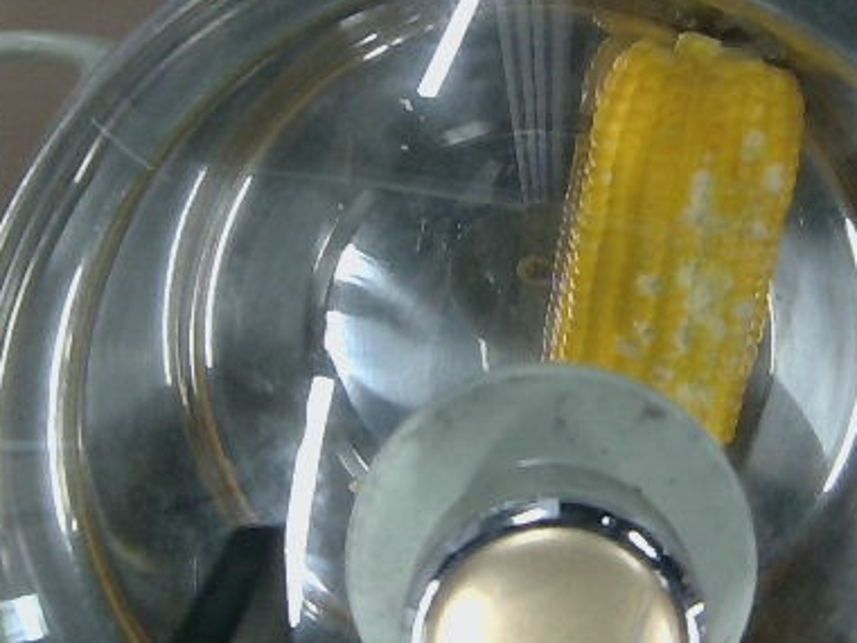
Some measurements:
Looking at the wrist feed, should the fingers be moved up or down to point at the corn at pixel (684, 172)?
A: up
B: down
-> A
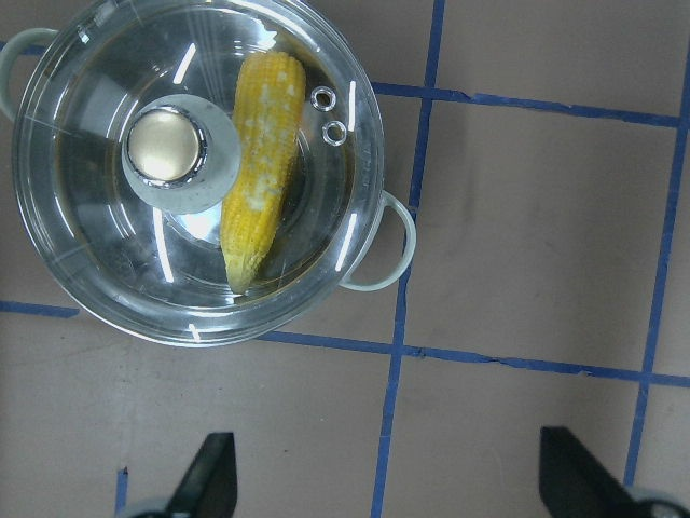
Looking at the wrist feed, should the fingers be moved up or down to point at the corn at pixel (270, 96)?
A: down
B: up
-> B
